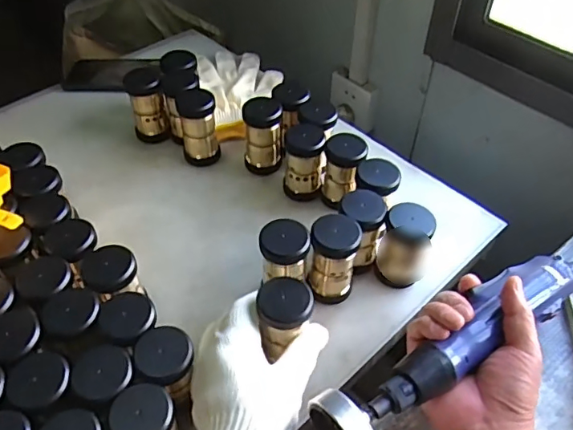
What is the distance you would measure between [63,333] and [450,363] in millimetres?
304

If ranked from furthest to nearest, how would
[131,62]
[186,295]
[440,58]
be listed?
1. [131,62]
2. [440,58]
3. [186,295]

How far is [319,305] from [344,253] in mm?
82

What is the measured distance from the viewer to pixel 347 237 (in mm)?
459

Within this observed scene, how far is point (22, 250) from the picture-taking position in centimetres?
47.4

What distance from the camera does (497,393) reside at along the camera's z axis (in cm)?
38.0

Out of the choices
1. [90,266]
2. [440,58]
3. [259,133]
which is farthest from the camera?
[440,58]

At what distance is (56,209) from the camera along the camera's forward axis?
1.668 feet

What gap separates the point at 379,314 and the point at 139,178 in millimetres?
328

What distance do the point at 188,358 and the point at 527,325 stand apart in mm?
263

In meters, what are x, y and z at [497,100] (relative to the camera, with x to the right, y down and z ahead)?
(0.273, -0.148, 0.662)

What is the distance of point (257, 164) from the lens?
639 millimetres

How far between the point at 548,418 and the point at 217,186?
414mm

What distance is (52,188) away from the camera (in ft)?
1.705

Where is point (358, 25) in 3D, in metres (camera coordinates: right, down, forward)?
(0.107, -0.284, 0.768)

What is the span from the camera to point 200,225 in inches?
22.66

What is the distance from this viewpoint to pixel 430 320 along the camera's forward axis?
1.330 feet

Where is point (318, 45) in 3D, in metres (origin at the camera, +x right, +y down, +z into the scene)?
(0.053, -0.284, 0.858)

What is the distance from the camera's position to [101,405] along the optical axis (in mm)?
368

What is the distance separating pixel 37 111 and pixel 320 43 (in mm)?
448

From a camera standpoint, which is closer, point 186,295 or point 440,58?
point 186,295

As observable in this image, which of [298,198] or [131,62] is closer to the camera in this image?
[298,198]

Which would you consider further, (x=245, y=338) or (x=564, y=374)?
(x=564, y=374)
